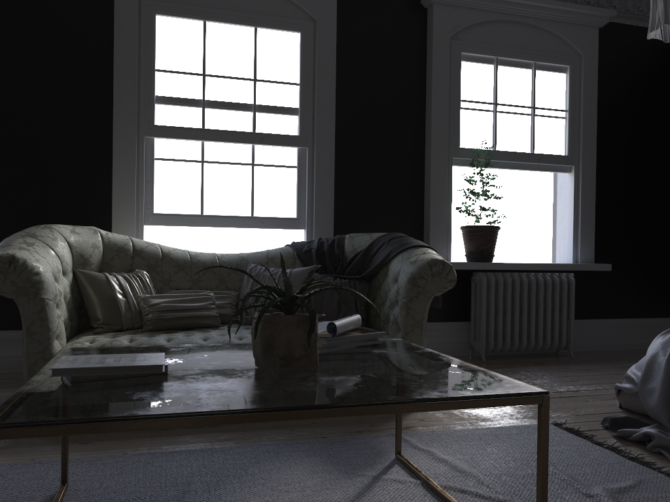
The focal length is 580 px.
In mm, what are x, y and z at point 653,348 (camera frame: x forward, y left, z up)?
(3433, -1888, -510)

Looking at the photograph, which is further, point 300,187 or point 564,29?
point 564,29

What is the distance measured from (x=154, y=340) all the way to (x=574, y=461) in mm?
2305

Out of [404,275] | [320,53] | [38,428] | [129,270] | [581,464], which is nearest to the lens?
[38,428]

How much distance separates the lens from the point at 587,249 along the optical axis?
19.3ft

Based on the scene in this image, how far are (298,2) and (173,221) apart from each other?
2.18m

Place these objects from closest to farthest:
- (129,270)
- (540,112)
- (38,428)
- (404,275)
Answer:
(38,428) → (404,275) → (129,270) → (540,112)

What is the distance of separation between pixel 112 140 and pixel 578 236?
448cm

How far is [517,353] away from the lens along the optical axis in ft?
19.0

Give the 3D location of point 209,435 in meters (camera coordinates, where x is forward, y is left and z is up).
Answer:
(3.03, 0.66, -0.90)

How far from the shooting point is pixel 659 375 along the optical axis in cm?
325

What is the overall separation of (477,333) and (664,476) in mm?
2883

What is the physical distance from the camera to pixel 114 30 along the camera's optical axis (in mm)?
4612

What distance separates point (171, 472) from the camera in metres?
2.49

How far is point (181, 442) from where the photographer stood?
2.91 meters

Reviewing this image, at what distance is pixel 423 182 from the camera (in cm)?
553

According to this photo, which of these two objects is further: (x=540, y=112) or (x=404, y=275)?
(x=540, y=112)

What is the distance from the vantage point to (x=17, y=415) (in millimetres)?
1336

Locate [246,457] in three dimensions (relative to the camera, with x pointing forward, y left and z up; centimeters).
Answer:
(268, 41, -90)

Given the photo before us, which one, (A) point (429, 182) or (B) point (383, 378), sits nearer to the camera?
(B) point (383, 378)

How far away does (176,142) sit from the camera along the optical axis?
16.0ft

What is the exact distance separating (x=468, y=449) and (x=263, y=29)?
385 cm

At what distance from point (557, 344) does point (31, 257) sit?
452cm
